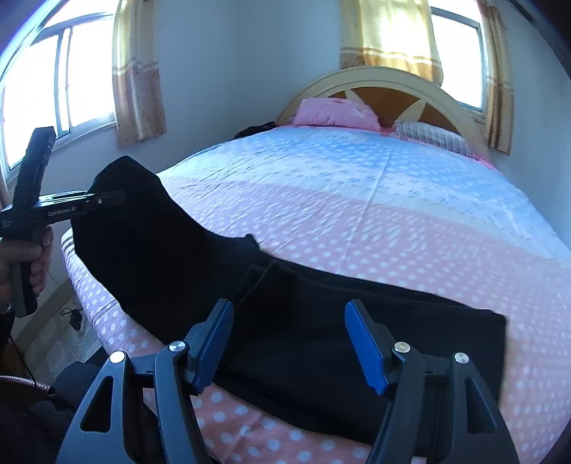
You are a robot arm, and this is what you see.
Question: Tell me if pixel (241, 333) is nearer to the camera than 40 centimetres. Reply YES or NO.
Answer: YES

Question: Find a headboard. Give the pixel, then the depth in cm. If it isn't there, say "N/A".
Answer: (393, 79), 117 centimetres

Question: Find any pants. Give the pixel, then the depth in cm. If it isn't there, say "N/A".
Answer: (321, 321), 18 centimetres

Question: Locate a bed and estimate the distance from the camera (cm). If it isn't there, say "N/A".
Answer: (393, 214), 36 centimetres

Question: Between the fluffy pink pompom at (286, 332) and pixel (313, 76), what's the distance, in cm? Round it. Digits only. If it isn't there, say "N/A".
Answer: N/A

